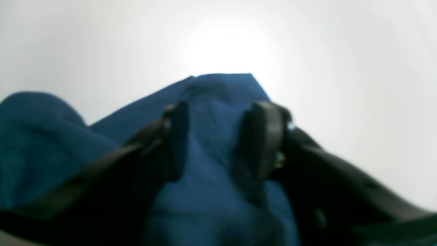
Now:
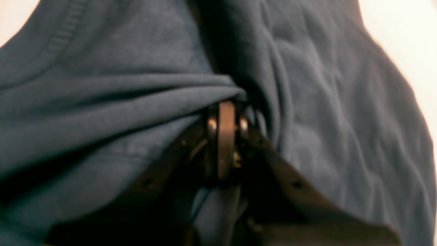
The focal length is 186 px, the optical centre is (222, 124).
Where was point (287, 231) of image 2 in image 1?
on the gripper
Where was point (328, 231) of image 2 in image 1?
on the gripper
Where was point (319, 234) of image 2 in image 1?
on the gripper
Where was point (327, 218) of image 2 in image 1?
on the gripper
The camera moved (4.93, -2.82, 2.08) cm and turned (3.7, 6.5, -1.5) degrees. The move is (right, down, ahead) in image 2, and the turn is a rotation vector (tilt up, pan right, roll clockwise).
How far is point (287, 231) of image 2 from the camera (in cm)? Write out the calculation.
Match in image 1: it moves with the camera, so can't triangulate
Depth ≈ 4.1 cm
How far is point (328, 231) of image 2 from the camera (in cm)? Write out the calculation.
Match in image 1: it moves with the camera, so can't triangulate
Depth ≈ 4.2 cm
